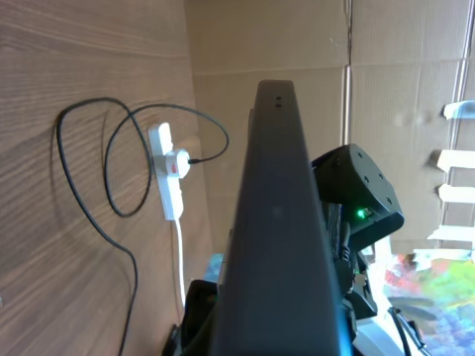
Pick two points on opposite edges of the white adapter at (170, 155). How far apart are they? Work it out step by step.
Physical size ≈ 20.8 cm
Endpoints: (164, 122), (181, 214)
Apparent size = √((181 − 164)² + (214 − 122)²) = 94 px
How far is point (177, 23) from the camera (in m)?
0.809
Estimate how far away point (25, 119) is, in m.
0.328
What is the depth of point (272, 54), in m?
0.890
